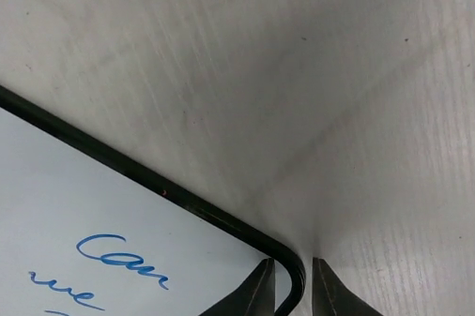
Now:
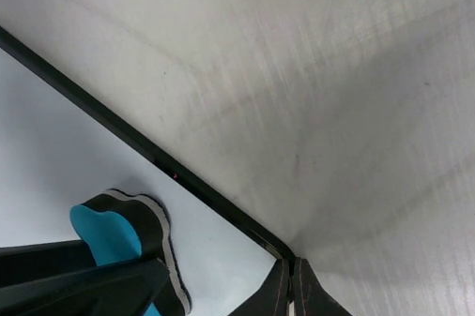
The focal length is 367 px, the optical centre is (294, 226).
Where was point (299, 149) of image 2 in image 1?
[186, 104]
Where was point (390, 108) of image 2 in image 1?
[272, 62]
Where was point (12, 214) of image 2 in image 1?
out of view
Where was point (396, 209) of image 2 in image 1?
[284, 165]
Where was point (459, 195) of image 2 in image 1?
[339, 149]
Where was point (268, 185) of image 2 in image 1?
[156, 142]
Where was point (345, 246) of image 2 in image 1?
[239, 204]
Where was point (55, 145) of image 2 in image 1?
out of view
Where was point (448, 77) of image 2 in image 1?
[322, 33]
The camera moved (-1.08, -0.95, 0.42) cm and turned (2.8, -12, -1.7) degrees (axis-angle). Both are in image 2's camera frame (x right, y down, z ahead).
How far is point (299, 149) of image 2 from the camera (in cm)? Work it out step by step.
In image 1: (186, 104)
Lens distortion: small
Corrected for the turn = (186, 104) rotated by (-2.8, 12, 1.7) degrees = (270, 126)
Parallax in x = 270 - 299 = -29 px
Pixels from centre = 270 - 294 = -24 px
Depth = (focal length * move right - pixels from centre * move ahead) / parallax = (367 * (-1.08) - (-24) * 0.42) / (-29) = (-396.36 - (-10.08)) / (-29) = -386.28 / (-29) = 13.3 cm
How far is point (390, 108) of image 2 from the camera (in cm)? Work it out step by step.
In image 1: (272, 62)
Lens distortion: small
Corrected for the turn = (272, 62) rotated by (-2.8, 12, 1.7) degrees = (354, 82)
Parallax in x = 354 - 390 = -36 px
Pixels from centre = 354 - 294 = 60 px
Depth = (focal length * move right - pixels from centre * move ahead) / parallax = (367 * (-1.08) - 60 * 0.42) / (-36) = (-396.36 - 25.2) / (-36) = -421.56 / (-36) = 11.7 cm
